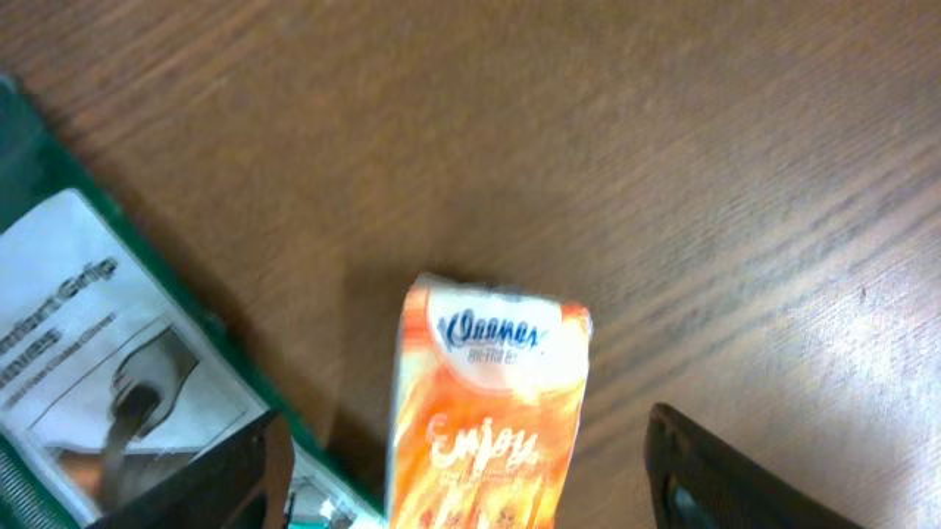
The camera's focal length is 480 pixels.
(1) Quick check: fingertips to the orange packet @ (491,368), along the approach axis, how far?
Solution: 3.2 centimetres or so.
